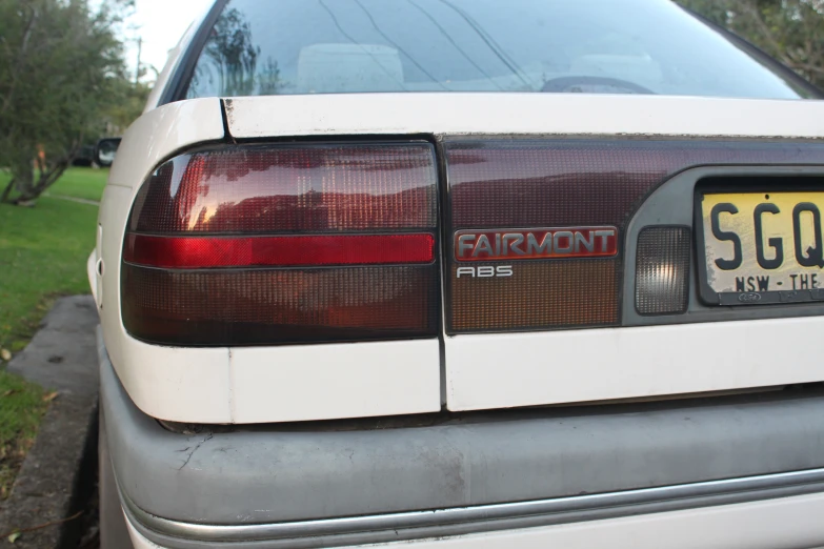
**Question:** How far does the camera sit from the red tail light lens at (285, 246)?
Options: 56.1 centimeters | 118.0 centimeters
**Answer:** 118.0 centimeters

**Question:** What's the length of the vector from the spot at (298, 234) to the spot at (422, 186)?
Options: 26.6 centimeters | 14.7 centimeters
**Answer:** 14.7 centimeters

**Question:** How far is the spot at (606, 242) located from the red tail light lens at (285, 246)?
Options: 17.9 centimeters | 36.3 centimeters
**Answer:** 36.3 centimeters

**Question:** What's the distance to the spot at (298, 234) from the camera position?
Options: 118.0 centimeters | 55.3 centimeters | 26.0 centimeters | 251.5 centimeters
**Answer:** 118.0 centimeters

